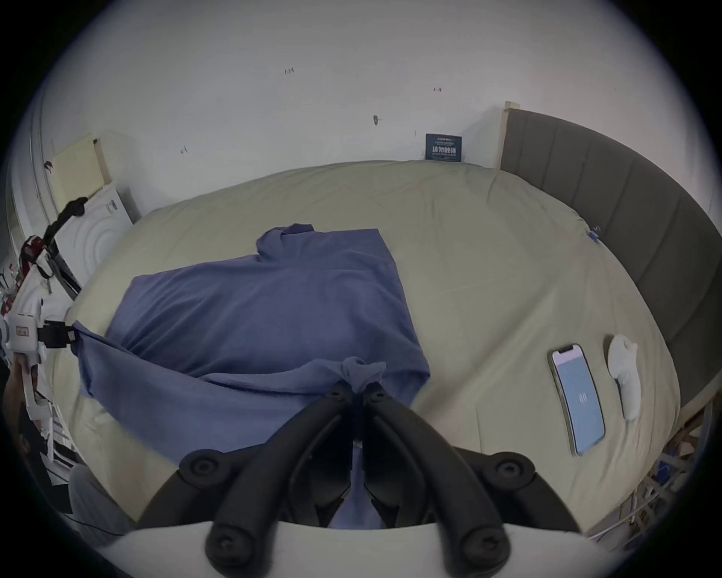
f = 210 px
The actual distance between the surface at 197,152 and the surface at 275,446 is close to 1272 millimeters.
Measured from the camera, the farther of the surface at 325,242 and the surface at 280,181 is the surface at 280,181.
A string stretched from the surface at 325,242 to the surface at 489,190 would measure 509 millimeters.
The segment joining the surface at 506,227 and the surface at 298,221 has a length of 445 millimeters.
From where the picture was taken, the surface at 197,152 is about 719 millimeters away.
